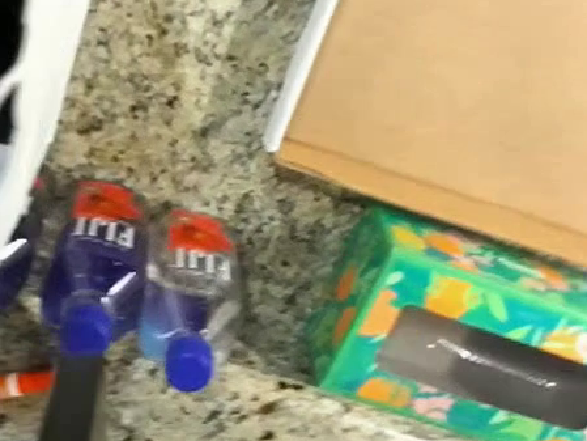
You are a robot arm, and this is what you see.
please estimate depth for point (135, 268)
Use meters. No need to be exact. ~0.61 m
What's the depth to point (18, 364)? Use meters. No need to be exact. ~0.63 m
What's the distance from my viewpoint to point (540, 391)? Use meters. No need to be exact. ~0.71 m
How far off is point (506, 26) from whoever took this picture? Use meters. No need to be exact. ~0.69 m
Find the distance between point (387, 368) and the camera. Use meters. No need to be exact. ~0.69 m
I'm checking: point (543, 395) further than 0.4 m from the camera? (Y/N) Y
